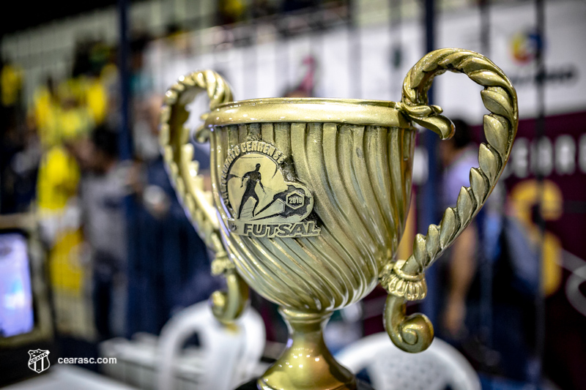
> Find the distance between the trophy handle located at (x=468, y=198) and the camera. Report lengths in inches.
18.2 in
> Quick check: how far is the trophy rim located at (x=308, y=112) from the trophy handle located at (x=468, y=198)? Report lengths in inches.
5.7 in
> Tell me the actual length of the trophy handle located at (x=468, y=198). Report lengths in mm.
245 mm
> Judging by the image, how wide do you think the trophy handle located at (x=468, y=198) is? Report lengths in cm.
9.7 cm
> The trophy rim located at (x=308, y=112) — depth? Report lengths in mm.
466 mm
